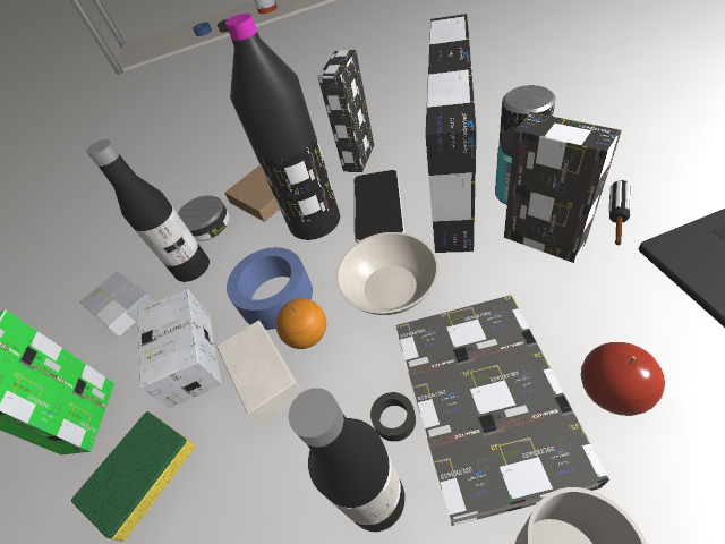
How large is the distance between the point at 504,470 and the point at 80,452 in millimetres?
492

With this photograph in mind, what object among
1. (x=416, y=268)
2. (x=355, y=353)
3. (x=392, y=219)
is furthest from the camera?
(x=392, y=219)

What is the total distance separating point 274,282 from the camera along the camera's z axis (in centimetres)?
63.5

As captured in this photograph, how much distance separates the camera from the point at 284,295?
1.816 feet

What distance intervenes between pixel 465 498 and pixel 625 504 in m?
0.15

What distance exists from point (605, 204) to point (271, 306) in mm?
492

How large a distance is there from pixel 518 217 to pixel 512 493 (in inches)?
13.14

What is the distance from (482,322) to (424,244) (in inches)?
5.36

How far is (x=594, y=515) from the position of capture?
32.9 centimetres

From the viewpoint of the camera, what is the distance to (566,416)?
0.41 m

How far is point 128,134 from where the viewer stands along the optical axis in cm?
102.4

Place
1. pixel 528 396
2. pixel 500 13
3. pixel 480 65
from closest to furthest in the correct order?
1. pixel 528 396
2. pixel 480 65
3. pixel 500 13

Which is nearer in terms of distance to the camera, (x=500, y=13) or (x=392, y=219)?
(x=392, y=219)

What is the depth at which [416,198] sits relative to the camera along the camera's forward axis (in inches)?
27.29

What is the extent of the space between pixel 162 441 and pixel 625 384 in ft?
1.59

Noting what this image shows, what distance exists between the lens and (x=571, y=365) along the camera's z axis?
0.47 metres

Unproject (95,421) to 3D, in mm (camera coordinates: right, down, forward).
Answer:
(-333, 186, 531)

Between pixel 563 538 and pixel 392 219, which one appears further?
pixel 392 219

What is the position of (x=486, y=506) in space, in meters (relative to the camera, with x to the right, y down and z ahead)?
(0.110, 0.208, 0.379)

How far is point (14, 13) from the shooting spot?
2.03 meters

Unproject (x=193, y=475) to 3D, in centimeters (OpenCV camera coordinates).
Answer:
(-19.0, 22.8, 47.6)

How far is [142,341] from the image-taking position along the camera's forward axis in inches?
20.79

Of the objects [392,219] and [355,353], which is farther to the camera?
[392,219]
